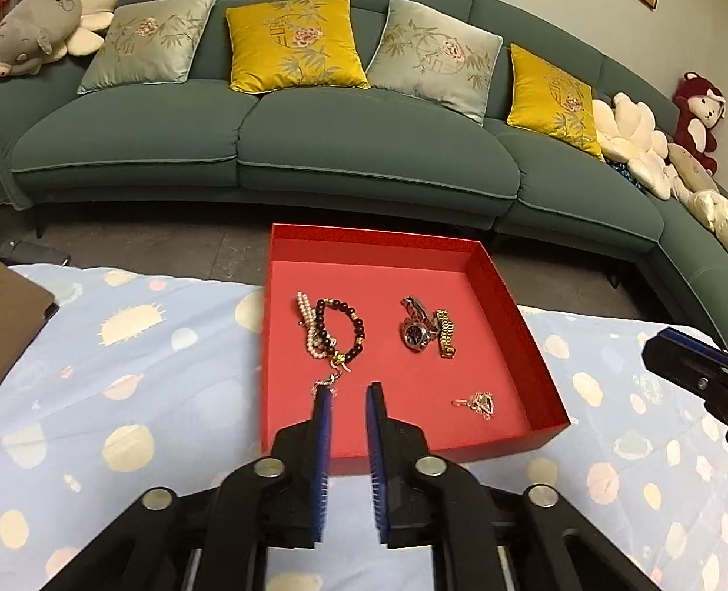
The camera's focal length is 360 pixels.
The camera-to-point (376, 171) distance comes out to 79.2 cm.
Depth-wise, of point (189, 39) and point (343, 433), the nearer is point (343, 433).
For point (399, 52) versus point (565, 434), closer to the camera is point (565, 434).
